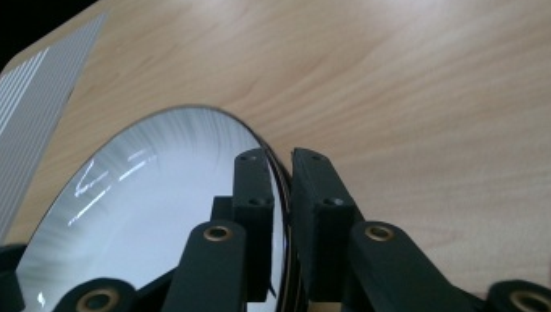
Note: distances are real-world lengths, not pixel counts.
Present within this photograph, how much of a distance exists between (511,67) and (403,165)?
0.223ft

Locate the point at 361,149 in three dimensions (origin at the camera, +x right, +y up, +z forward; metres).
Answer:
(0.044, 0.003, 0.186)

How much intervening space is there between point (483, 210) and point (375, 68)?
10.0cm

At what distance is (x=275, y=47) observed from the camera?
0.873 feet

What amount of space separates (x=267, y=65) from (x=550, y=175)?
7.00 inches

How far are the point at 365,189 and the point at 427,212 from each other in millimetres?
29

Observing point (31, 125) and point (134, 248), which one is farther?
point (31, 125)

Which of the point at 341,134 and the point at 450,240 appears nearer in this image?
the point at 450,240

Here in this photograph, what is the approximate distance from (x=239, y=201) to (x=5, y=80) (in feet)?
2.406

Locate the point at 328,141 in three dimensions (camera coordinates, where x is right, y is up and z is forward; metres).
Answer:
(0.029, 0.008, 0.199)

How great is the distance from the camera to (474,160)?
0.158m

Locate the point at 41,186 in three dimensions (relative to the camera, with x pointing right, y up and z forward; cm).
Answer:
(-23.5, -3.1, 33.4)

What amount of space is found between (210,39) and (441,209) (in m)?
0.247

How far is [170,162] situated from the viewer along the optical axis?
0.192 meters

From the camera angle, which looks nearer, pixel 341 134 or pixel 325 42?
pixel 341 134

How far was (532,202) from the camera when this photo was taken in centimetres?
14.0

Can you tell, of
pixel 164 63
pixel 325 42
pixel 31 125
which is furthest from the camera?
pixel 31 125

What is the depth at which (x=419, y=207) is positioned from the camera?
0.158m

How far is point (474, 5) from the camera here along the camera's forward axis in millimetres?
199

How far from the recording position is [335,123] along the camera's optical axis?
0.203m

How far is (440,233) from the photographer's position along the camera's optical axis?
5.86 inches

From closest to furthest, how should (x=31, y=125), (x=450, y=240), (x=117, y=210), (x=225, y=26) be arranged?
(x=450, y=240), (x=117, y=210), (x=225, y=26), (x=31, y=125)

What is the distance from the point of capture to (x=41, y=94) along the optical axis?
0.471 metres
